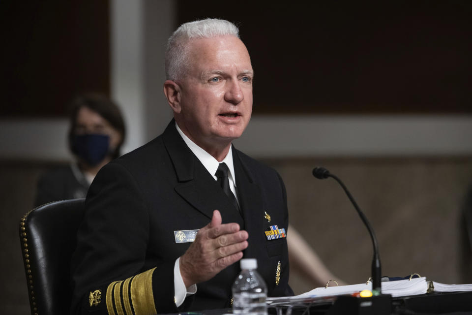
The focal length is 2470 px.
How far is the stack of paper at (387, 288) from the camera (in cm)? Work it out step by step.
Endpoints: (268, 301), (427, 285)
Physical size ≈ 29.2 cm
Size in pixels = √((427 - 268)² + (301 - 285)²) = 160 px
Depth = focal length · physical size / size in pixels = 2470 · 29.2 / 160 = 450.8 cm
